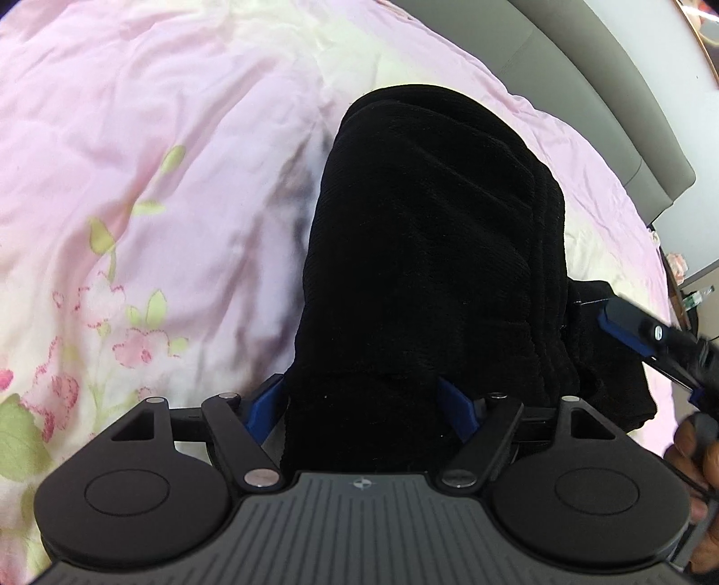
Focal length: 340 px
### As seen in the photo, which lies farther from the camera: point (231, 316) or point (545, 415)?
Point (231, 316).

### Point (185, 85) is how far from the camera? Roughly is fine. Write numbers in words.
One hundred eighty millimetres.

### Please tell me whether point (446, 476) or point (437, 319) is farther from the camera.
Point (437, 319).

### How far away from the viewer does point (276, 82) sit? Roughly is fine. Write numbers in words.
Two hundred thirty-four millimetres.

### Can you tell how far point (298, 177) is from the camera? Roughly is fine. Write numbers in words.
Two hundred twelve millimetres.

